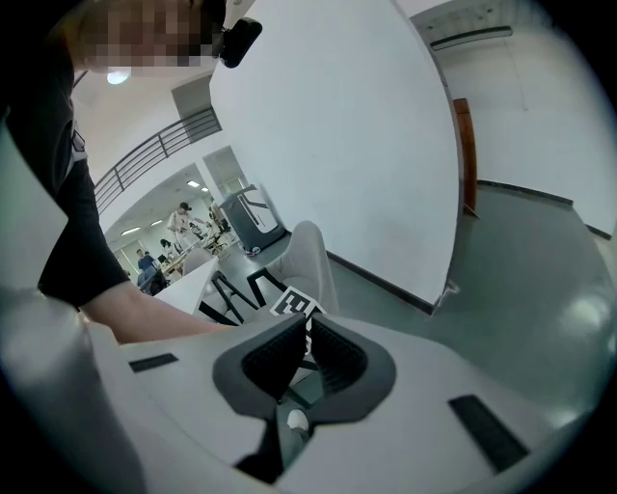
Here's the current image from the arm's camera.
| the spot at x=190, y=256 depth value | 96 cm. |
| range the spot at x=411, y=282 to the spot at x=284, y=111 | 140 cm. |
| Euclidean the spot at x=425, y=288–the spot at x=274, y=255 | 187 cm. |
| distance from camera to the spot at x=284, y=111 | 81 cm. |
| the spot at x=411, y=282 depth estimate | 75 cm. |
| depth difference (the spot at x=274, y=255 farther than the spot at x=434, y=310) | 144 cm. |
